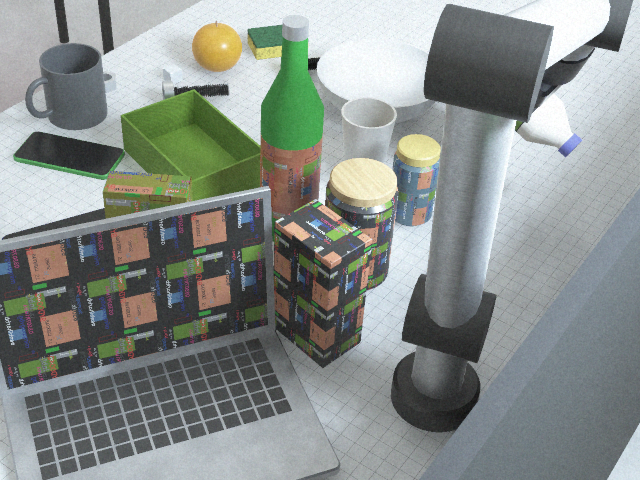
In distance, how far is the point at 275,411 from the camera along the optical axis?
3.425 feet

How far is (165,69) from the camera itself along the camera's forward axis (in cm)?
152.6

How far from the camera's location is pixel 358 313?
1099 millimetres

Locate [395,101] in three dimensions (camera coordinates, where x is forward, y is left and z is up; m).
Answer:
(1.522, -0.118, 0.216)

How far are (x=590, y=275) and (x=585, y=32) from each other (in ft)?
0.76

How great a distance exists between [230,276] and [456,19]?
46.2 centimetres

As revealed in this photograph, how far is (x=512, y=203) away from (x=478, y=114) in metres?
0.64

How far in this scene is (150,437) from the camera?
39.78 inches

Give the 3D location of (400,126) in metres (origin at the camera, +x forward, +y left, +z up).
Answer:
(1.478, -0.122, 0.172)

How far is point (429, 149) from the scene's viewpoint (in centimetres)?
124.2

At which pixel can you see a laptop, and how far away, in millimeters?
[153, 350], 1083 millimeters

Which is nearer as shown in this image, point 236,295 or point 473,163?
point 473,163

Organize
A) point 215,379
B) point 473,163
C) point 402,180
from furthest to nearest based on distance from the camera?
point 402,180, point 215,379, point 473,163

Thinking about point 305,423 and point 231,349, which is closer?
point 305,423

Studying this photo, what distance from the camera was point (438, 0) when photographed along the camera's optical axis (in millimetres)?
1789

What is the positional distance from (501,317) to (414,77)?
1.659ft

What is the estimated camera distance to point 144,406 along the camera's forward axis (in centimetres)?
103.9

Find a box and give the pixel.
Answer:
[320, 281]

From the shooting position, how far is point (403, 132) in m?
1.47
